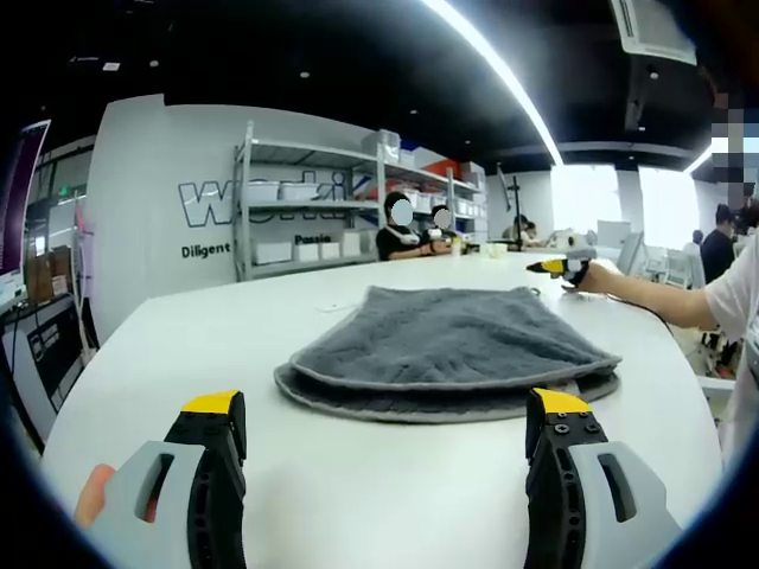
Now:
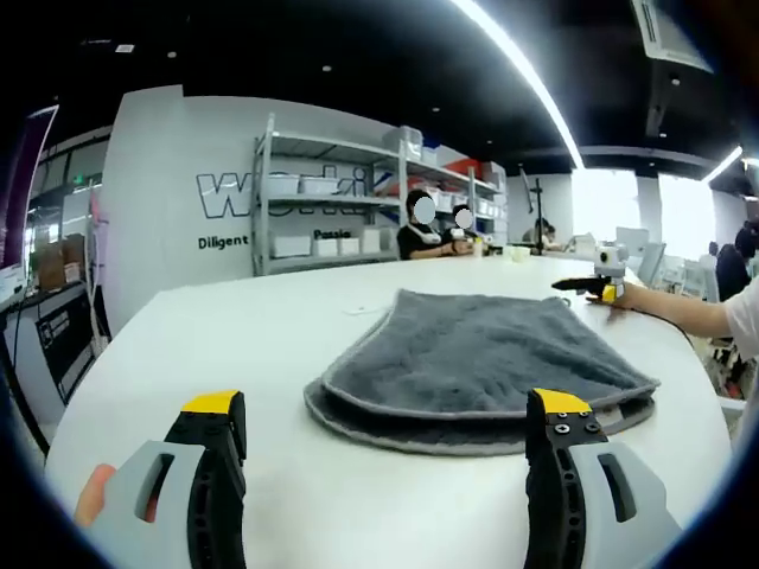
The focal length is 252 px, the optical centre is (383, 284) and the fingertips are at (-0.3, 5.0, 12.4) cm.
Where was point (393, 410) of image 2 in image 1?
[349, 382]
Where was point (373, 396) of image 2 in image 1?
[333, 372]
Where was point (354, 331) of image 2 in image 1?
[325, 325]
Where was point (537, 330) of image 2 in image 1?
[500, 316]
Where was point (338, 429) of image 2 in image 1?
[302, 401]
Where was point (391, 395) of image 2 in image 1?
[350, 372]
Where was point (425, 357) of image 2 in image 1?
[384, 341]
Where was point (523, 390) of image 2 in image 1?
[474, 366]
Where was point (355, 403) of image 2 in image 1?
[317, 378]
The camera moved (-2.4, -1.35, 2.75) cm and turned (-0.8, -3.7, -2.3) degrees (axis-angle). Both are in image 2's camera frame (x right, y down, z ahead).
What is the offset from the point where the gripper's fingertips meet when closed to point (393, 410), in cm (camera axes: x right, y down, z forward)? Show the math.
Same point in image 1: (349, 382)
Lens distortion: too large to triangulate
Estimated depth ≈ 15.1 cm
Right of the camera ≈ 0.6 cm
Down from the camera ≈ 8.4 cm
From the fingertips = (right, down, depth) - fingertips = (0.6, 8.4, 15.1) - (-0.3, 5.0, 12.4) = (0.9, 3.4, 2.7) cm
If I closed now, would that point be between the fingertips? no
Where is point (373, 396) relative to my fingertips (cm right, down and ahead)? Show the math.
Same point in image 1: (333, 372)
Lens distortion: small
Corrected for the turn = (333, 372) rotated by (0.8, 3.7, 2.3) degrees = (347, 365)
Disparity in y = 365 - 396 = -31 px
Pixels from centre = 365 - 284 = 81 px
Depth = (focal length × move down - pixels from centre × move ahead) / disparity = (252 × (-1.35) - 81 × 2.75) / (-31) = (-340.2 - 222.75) / (-31) = -562.95 / (-31) = 18.2 cm
Right of the camera ≈ -0.8 cm
Down from the camera ≈ 8.7 cm
From the fingertips = (right, down, depth) - fingertips = (-0.8, 8.7, 18.2) - (-0.3, 5.0, 12.4) = (-0.5, 3.7, 5.8) cm
If I closed now, would that point be between the fingertips? no
